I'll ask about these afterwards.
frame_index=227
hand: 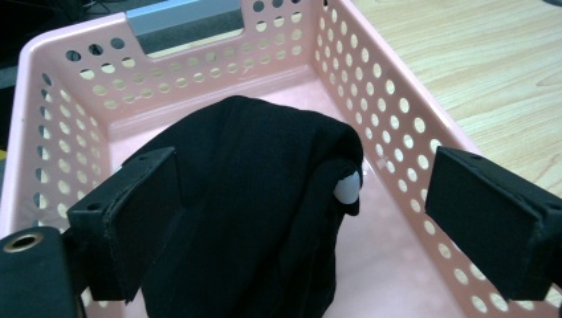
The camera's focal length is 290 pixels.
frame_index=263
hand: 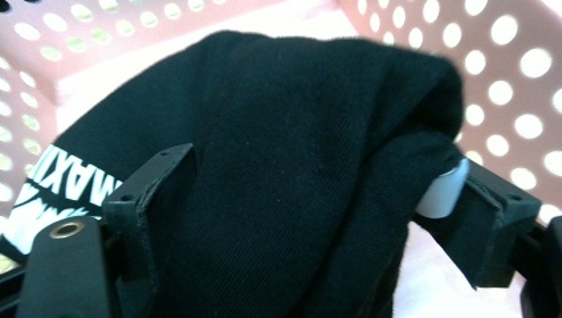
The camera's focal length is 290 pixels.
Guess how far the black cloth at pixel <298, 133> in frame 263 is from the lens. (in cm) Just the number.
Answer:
6
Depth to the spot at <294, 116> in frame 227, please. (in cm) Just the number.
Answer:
13
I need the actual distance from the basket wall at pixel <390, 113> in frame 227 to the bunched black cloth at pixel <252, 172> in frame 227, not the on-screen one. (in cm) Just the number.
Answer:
11
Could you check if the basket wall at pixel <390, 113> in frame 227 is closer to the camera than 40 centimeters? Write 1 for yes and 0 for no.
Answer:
1
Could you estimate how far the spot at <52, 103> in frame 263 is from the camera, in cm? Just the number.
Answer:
17
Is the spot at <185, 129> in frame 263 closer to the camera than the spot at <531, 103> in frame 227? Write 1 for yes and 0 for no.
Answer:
1
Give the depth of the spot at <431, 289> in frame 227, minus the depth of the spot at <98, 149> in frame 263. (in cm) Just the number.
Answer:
7
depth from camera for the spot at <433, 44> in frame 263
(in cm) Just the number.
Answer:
13
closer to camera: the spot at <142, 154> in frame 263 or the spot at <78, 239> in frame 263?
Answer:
spot at <78, 239> in frame 263
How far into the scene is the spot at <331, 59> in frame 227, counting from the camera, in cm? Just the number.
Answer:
23
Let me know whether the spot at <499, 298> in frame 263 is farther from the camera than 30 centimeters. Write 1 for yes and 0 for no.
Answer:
0
